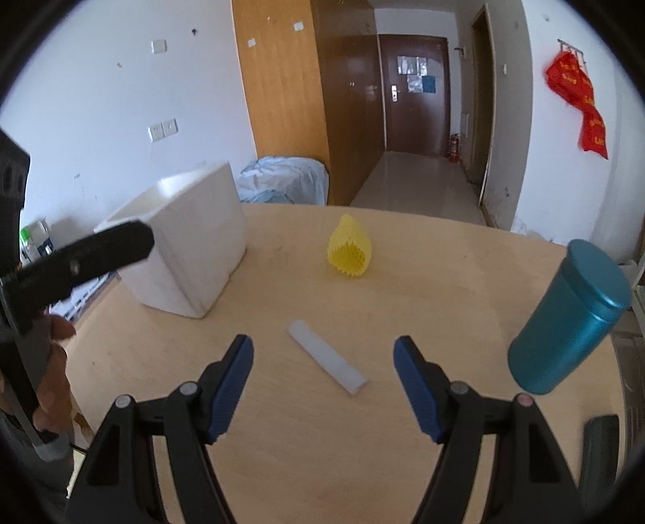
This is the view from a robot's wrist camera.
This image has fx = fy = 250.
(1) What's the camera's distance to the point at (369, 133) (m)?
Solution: 2.464
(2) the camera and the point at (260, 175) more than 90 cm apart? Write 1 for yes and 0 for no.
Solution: 1
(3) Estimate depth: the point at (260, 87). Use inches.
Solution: 50.7
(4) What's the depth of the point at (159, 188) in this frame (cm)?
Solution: 34.5
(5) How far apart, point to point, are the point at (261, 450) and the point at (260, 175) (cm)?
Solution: 157.6
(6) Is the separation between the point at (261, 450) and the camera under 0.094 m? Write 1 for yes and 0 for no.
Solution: 0
